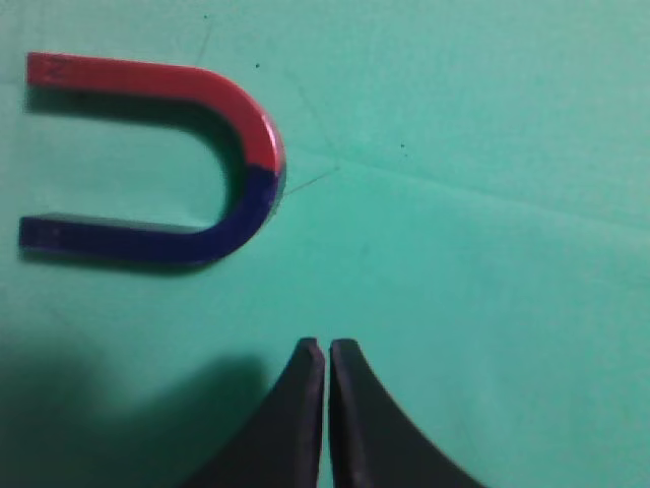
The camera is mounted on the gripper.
viewer distance to point [340, 384] (cm): 9.2
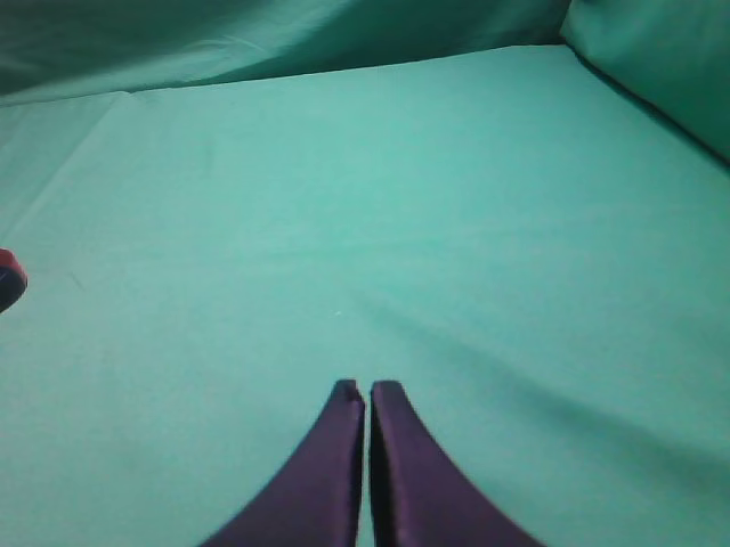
viewer distance to point [203, 250] (cm): 39.2
